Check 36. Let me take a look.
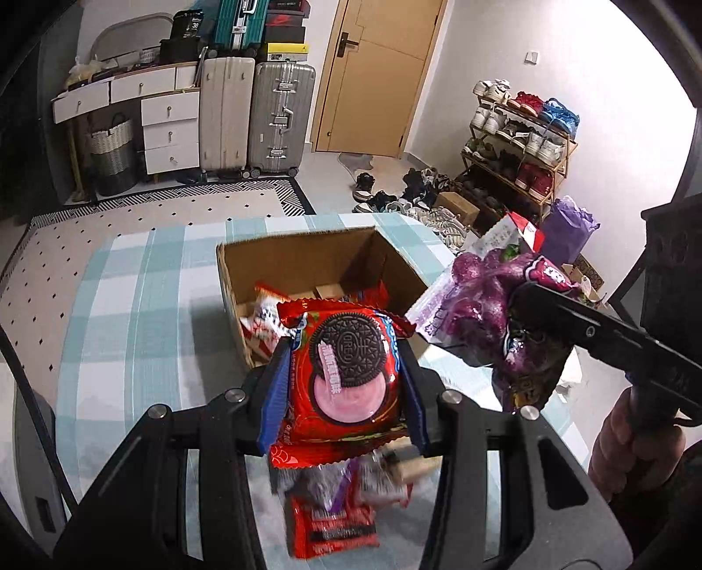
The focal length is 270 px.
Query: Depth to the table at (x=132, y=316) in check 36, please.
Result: 0.282 meters
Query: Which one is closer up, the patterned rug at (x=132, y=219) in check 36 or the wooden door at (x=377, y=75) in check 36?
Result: The patterned rug
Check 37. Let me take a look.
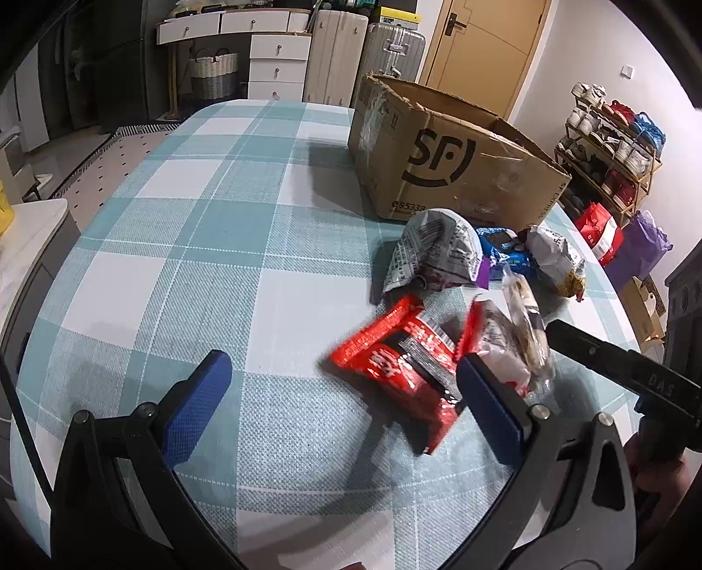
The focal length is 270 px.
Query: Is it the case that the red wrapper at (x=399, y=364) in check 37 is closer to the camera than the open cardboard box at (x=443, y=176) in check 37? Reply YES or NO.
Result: YES
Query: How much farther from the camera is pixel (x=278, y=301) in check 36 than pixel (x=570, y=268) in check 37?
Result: 0.114 meters
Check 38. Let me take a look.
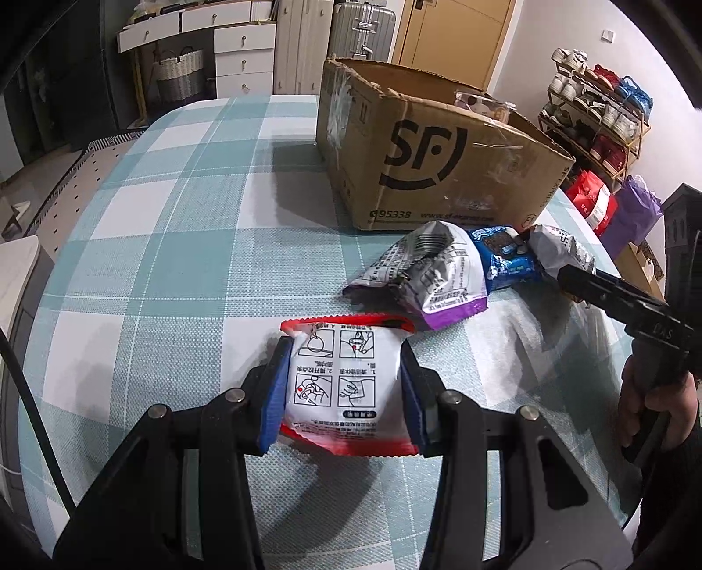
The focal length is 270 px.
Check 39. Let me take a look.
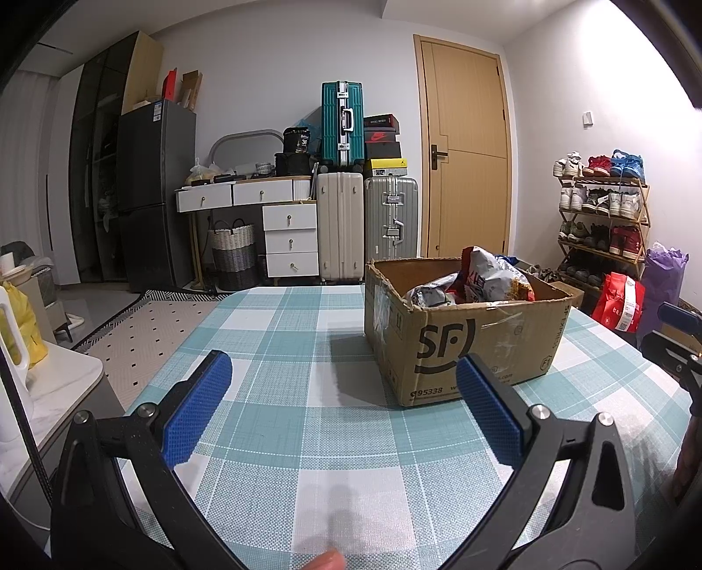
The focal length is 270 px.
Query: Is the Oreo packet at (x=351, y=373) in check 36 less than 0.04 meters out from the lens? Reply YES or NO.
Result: NO
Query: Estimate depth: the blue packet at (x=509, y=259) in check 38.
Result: 0.176 meters
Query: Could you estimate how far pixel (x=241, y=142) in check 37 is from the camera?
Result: 0.295 meters
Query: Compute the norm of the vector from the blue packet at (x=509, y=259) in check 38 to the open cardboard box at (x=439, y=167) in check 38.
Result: 0.087 meters
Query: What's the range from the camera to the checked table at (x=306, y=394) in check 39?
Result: 0.249 meters
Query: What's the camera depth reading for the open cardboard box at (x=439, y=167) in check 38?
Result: 0.159 meters
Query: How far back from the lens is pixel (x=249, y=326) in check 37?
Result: 0.153 meters
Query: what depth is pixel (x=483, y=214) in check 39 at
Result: 2.209 meters
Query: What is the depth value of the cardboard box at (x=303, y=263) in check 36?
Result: 0.332 meters
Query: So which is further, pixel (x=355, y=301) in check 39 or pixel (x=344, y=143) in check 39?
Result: Pixel (x=344, y=143) in check 39
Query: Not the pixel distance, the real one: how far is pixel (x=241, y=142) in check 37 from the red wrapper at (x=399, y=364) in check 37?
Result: 0.313 meters
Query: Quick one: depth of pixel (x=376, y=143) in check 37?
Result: 0.222 meters
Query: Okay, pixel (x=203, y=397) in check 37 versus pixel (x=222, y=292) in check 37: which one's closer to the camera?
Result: Pixel (x=203, y=397) in check 37
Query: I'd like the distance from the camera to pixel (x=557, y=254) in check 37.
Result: 0.185 meters
